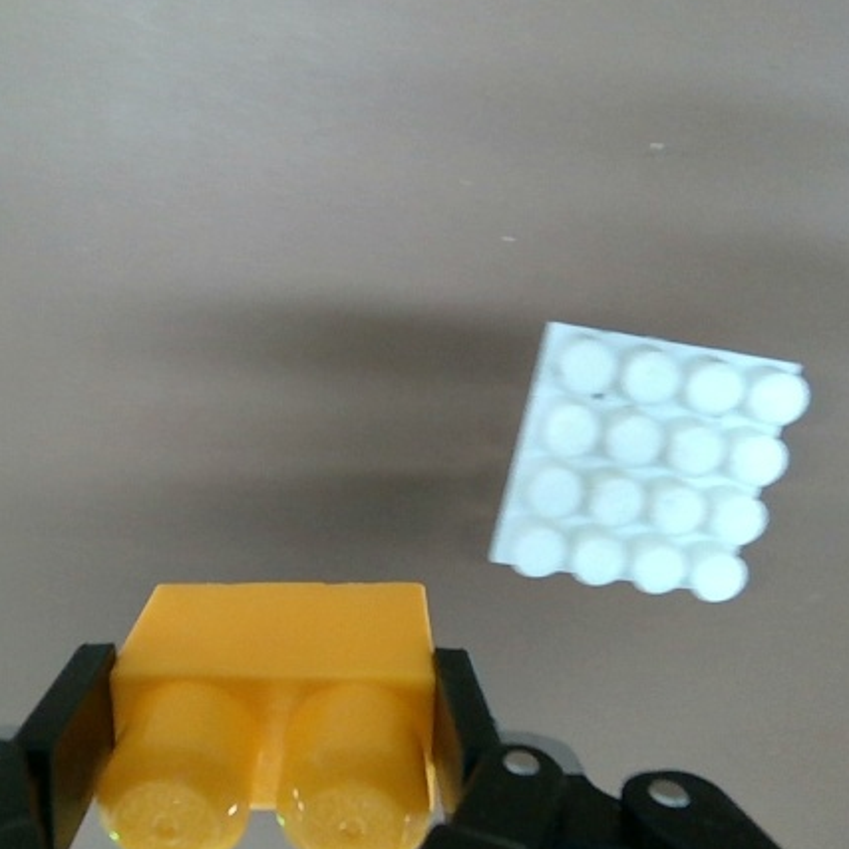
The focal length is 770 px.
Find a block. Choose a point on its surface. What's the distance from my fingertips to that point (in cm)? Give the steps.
Where the fingertips would meet: pixel (273, 681), depth ≈ 16.4 cm
Block: pixel (649, 450), depth ≈ 36.7 cm
Forward = object depth − fingertip depth = 36.7 − 16.4 = 20.3 cm
Right of the fingertips ≈ 16.7 cm
Down from the fingertips ≈ -3.4 cm
Straight-line distance = √(forward² + right² + down²) = √(20.3² + 16.7² + (-3.4)²) = 26.5 cm
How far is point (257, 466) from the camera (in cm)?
38.6
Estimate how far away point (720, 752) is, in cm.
44.3
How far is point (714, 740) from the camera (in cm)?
44.1
